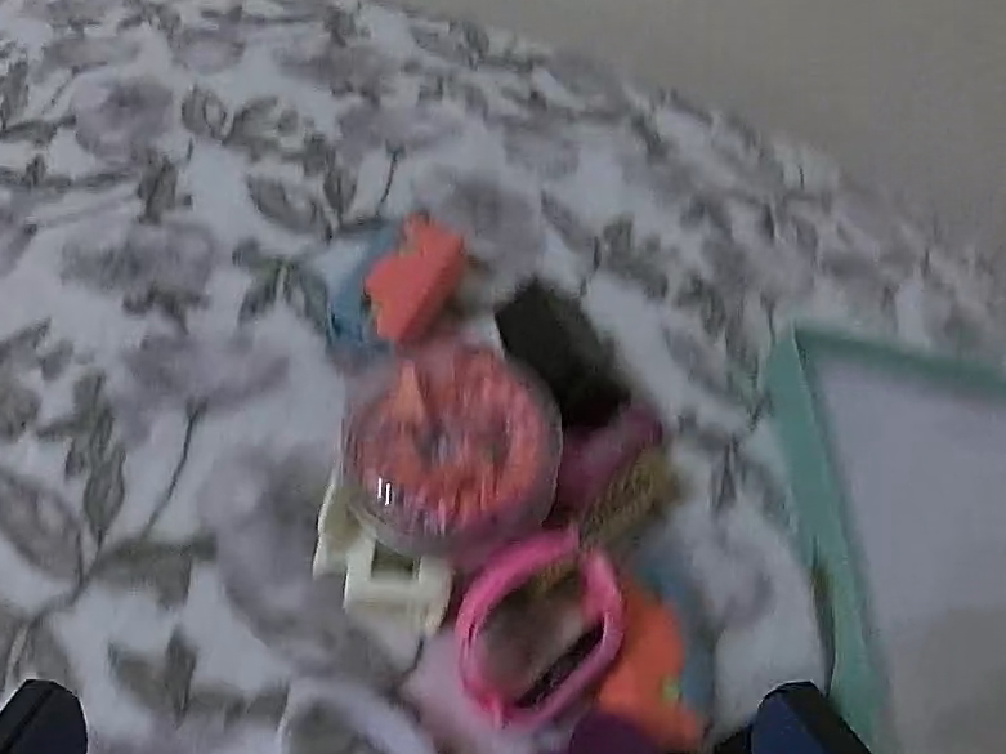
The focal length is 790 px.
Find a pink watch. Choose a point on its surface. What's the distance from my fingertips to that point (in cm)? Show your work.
Where the fingertips would meet: at (413, 668), depth ≈ 13.1 cm
Pink watch: at (563, 683), depth ≈ 24.9 cm
Ahead = object depth - fingertip depth = 24.9 - 13.1 = 11.8 cm
Right of the fingertips ≈ 4.9 cm
Down from the fingertips ≈ 3.8 cm
Straight-line distance = √(ahead² + right² + down²) = √(11.8² + 4.9² + 3.8²) = 13.3 cm
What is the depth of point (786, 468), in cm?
33.4
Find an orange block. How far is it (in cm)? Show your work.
Location: (414, 282)
Edge pixels: (382, 258), (445, 304)
Size in the image = √((445 - 382)² + (304 - 258)²) = 78 px
True size ≈ 3.4 cm
Distance = focal length · true size / size in the image = 790 · 3.4 / 78 = 34.4 cm
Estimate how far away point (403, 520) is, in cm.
24.1
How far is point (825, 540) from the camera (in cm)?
29.5
